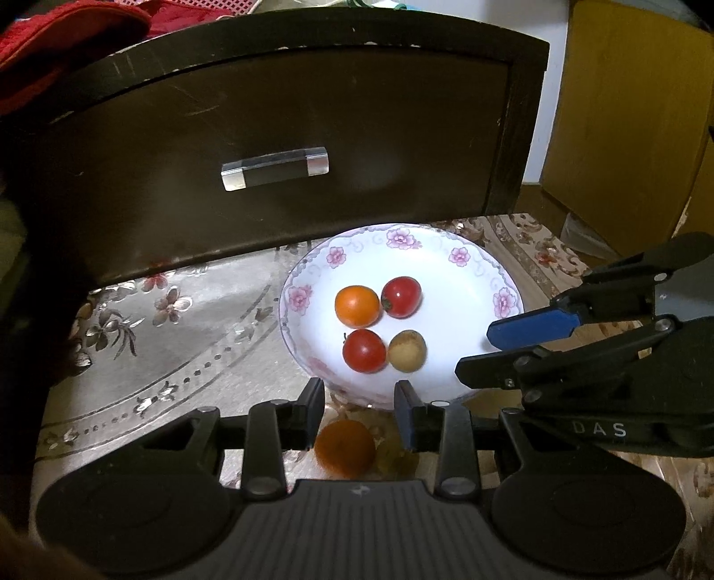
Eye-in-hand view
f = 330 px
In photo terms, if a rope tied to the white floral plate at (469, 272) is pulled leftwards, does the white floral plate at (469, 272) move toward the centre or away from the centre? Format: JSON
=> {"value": "toward the centre"}
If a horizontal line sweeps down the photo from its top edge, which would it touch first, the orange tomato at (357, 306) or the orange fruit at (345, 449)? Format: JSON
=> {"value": "the orange tomato"}
